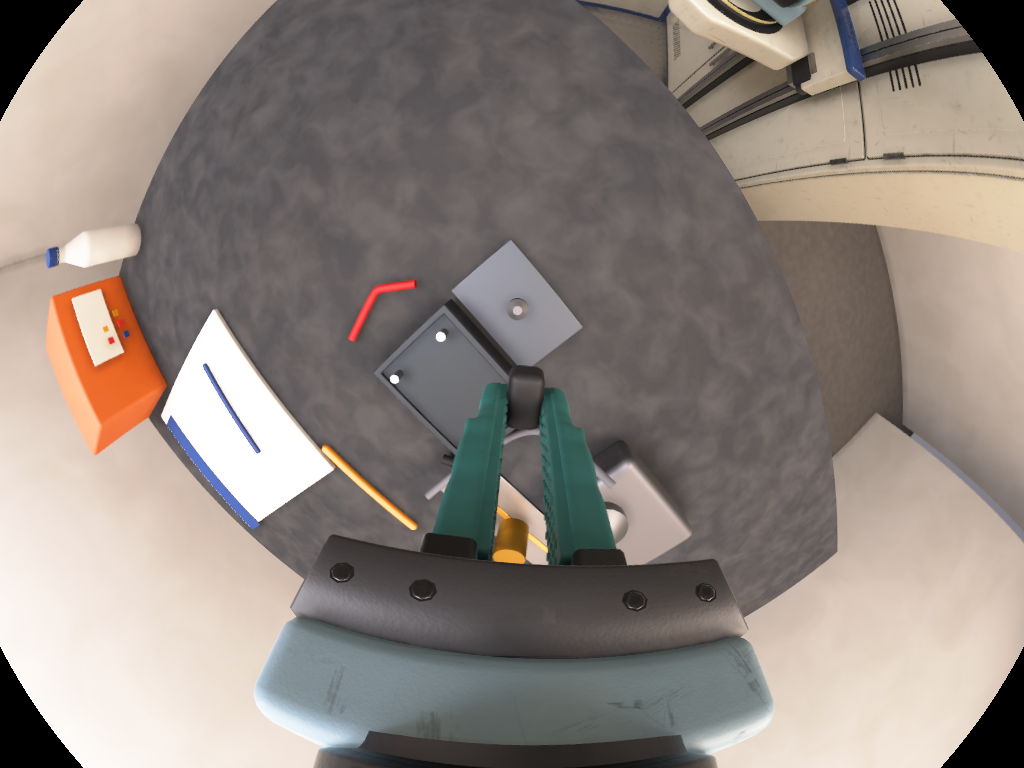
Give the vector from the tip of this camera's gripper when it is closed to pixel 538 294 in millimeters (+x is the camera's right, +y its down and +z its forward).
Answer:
(24, -108, 207)

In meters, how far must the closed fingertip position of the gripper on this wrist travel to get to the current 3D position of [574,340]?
0.249

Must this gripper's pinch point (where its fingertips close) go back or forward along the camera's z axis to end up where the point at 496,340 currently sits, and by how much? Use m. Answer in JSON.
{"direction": "forward", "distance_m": 0.230}

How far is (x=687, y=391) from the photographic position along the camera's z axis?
1.379 ft

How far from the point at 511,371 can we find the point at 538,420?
25 mm

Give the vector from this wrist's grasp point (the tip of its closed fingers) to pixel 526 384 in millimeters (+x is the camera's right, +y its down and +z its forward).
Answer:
(1, -8, -20)

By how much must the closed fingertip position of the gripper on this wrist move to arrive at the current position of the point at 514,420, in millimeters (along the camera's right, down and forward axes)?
(-5, 8, -13)

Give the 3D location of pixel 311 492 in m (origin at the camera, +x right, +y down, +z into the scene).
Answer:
(-0.349, 0.189, 0.515)

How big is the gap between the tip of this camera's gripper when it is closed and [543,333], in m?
0.236

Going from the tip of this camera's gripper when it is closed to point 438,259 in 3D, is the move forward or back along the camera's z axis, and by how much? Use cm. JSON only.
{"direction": "forward", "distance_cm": 20.1}

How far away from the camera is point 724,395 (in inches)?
16.56

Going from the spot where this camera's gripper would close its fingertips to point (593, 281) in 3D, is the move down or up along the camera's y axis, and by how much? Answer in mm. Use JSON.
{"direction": "up", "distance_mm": 124}

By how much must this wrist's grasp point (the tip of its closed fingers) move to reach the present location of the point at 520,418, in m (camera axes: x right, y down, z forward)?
(-0.002, 0.007, -0.014)

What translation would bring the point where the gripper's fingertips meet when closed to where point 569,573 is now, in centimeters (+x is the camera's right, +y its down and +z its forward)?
(0.5, 2.6, -11.2)

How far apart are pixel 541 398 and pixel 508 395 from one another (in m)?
0.015

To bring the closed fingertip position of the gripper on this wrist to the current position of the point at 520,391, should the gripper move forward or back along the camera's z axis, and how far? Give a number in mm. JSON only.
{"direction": "back", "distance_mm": 19}

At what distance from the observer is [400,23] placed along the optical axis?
24.4 cm

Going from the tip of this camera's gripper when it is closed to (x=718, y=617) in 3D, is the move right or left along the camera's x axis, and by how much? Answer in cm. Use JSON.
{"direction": "right", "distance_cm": 3.1}

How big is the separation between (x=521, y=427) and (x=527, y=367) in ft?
0.090

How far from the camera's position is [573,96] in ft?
0.948
